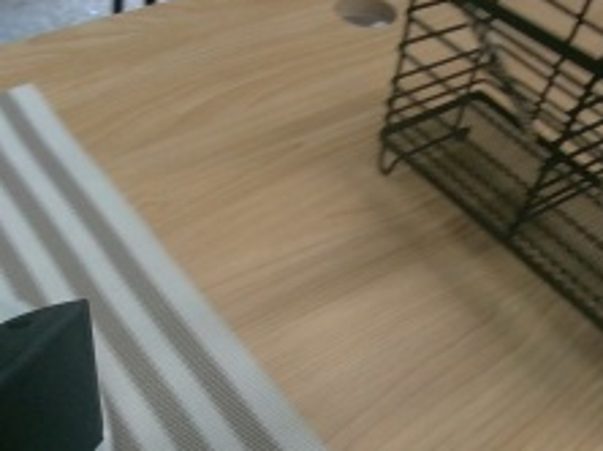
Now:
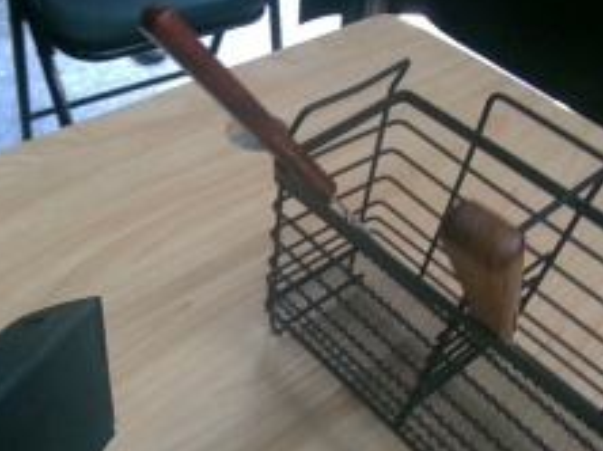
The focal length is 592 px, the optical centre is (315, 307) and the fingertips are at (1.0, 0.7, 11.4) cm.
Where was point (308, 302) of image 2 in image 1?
[426, 140]
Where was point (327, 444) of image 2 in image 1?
[432, 266]
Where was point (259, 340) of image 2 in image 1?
[367, 178]
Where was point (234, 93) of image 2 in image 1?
out of view
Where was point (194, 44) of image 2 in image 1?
out of view
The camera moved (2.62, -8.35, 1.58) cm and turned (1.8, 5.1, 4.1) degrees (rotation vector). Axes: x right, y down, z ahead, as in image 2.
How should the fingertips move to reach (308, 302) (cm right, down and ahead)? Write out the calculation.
In image 1: (426, 140)
Lens distortion: small
With the camera's turn undone = (426, 140) rotated by (-1.8, -5.1, -4.1) degrees = (360, 156)
Shift in y = 156 - 302 = -146 px
Pixels from centre = 156 - 307 = -151 px
Depth = (focal length * move down - pixels from centre * move ahead) / shift = (592 * (-8.35) - (-151) * 1.58) / (-146) = (-4943.2 - (-238.58)) / (-146) = -4704.62 / (-146) = 32.2 cm
Right of the camera = (x - centre x) * depth / focal length = (308 - 315) * 32.2 / 592 = -0.4 cm
Down from the camera = (y - centre y) * depth / focal length = (302 - 307) * 32.2 / 592 = -0.3 cm
From the fingertips = (right, down, depth) - fingertips = (-0.4, -0.3, 32.2) - (1.0, 0.7, 11.4) = (-1.4, -1.0, 20.8) cm
Between the fingers? no
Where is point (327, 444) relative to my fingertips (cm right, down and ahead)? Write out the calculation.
In image 1: (432, 266)
Lens distortion: small
With the camera's turn undone = (432, 266) rotated by (-1.8, -5.1, -4.1) degrees = (375, 279)
Shift in y = 279 - 444 = -165 px
Pixels from centre = 279 - 307 = -28 px
Depth = (focal length * move down - pixels from centre * move ahead) / shift = (592 * (-8.35) - (-28) * 1.58) / (-165) = (-4943.2 - (-44.24)) / (-165) = -4898.96 / (-165) = 29.7 cm
Right of the camera = (x - centre x) * depth / focal length = (327 - 315) * 29.7 / 592 = 0.6 cm
Down from the camera = (y - centre y) * depth / focal length = (444 - 307) * 29.7 / 592 = 6.9 cm
From the fingertips = (right, down, depth) - fingertips = (0.6, 6.9, 29.7) - (1.0, 0.7, 11.4) = (-0.4, 6.2, 18.3) cm
Between the fingers? no
